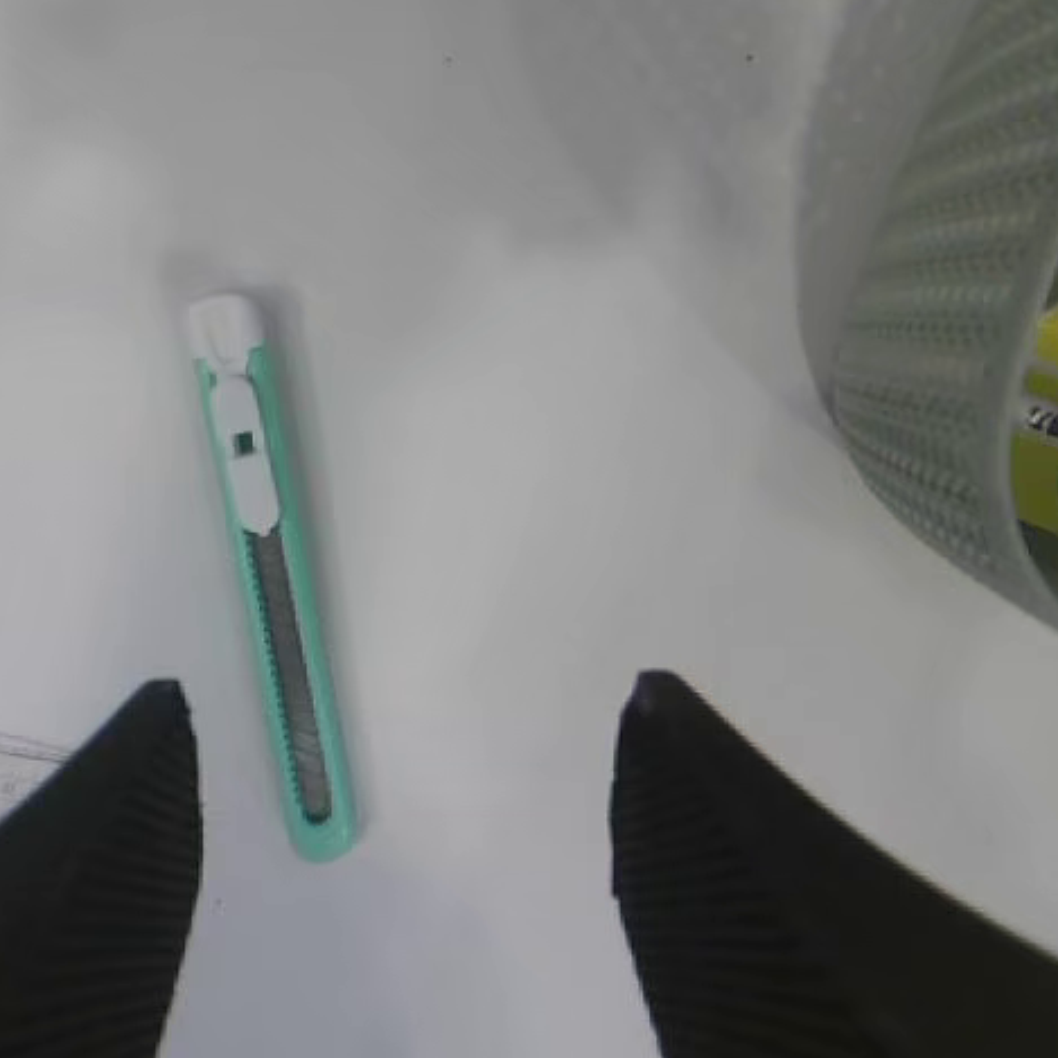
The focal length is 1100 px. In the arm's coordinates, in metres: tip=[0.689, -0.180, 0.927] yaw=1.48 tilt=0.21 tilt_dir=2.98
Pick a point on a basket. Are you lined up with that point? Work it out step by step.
Basket: pixel (948, 314)
Spot straight below the gripper: (380, 463)
Offset right in the picture ≈ 0.090 m
Offset up in the picture ≈ 0.038 m
Picture right, in the arm's axes = (cos(yaw), sin(yaw)) = (cos(1.48), sin(1.48)) = (0.091, 0.996)
Picture up, in the arm's axes = (-sin(yaw), cos(yaw)) = (-0.996, 0.091)
Move = offset right × picture right + offset up × picture up = 0.090 × (0.091, 0.996) + 0.038 × (-0.996, 0.091) = (-0.030, 0.093) m
Goal = tip + move = (0.689, -0.180) + (-0.030, 0.093) = (0.659, -0.087) m
Distance to move = √((-0.030)² + 0.093²) = 0.098 m
Lined up (within 0.02 m)? 0.098 ≥ 0.02, so no
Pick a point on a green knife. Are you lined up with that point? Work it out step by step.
Green knife: pixel (276, 578)
Spot straight below the gripper: (380, 463)
Offset right in the picture ≈ -0.023 m
Offset up in the picture ≈ -0.023 m
Picture right, in the arm's axes = (cos(yaw), sin(yaw)) = (cos(1.48), sin(1.48)) = (0.091, 0.996)
Picture up, in the arm's axes = (-sin(yaw), cos(yaw)) = (-0.996, 0.091)
Move = offset right × picture right + offset up × picture up = -0.023 × (0.091, 0.996) + (-0.023) × (-0.996, 0.091) = (0.021, -0.025) m
Goal = tip + move = (0.689, -0.180) + (0.021, -0.025) = (0.710, -0.205) m
Distance to move = √(0.021² + (-0.025)²) = 0.033 m
Lined up (within 0.02 m)? 0.033 ≥ 0.02, so no
